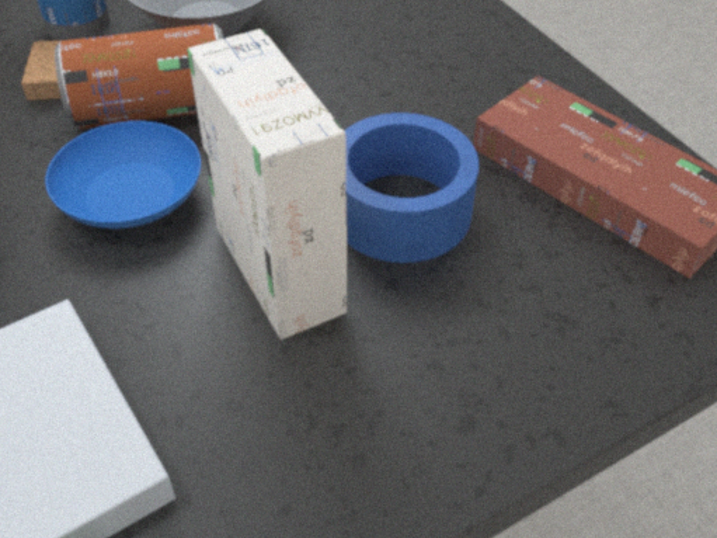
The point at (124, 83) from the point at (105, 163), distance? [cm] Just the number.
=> 6
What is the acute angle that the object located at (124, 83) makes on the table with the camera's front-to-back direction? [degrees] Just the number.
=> 76
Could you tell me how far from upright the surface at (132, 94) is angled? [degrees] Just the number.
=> 12
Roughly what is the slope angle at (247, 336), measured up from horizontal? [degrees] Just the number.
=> 0
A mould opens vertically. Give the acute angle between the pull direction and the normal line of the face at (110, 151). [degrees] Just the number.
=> 37
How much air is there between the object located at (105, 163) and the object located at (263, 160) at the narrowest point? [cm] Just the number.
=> 2
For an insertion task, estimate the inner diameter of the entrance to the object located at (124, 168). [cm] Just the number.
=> 10
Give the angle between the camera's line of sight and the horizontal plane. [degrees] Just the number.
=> 48
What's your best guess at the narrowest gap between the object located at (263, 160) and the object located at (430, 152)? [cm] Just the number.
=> 3
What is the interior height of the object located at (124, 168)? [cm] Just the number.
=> 2
